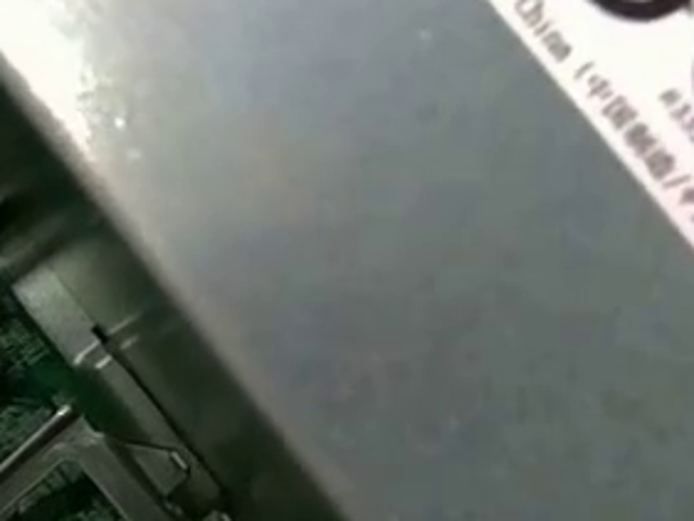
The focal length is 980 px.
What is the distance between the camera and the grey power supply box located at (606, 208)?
I'd say 44 millimeters.
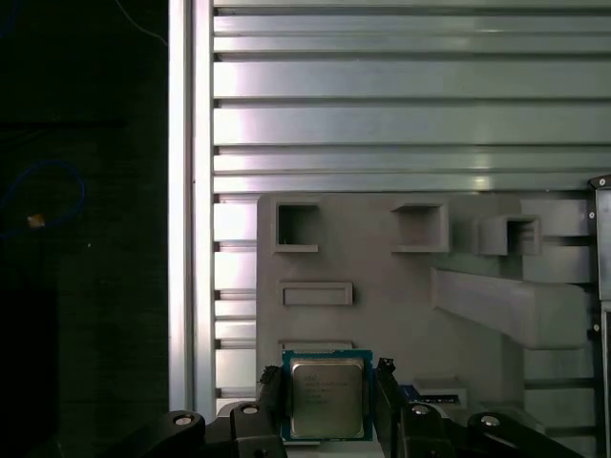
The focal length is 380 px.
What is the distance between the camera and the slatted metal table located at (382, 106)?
I'd say 319 millimeters.
